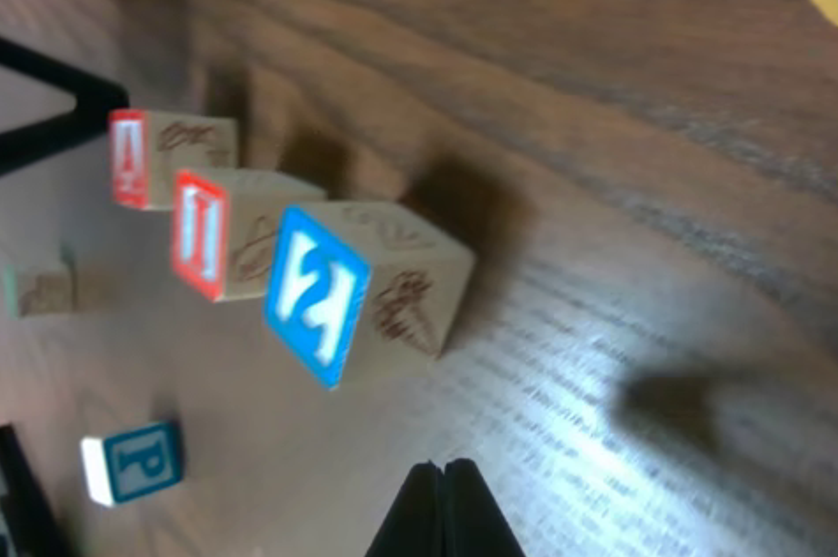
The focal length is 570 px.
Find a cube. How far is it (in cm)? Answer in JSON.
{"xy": [164, 141], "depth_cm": 17.5}
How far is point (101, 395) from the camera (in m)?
0.336
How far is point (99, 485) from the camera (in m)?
0.248
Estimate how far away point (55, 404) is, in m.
0.423
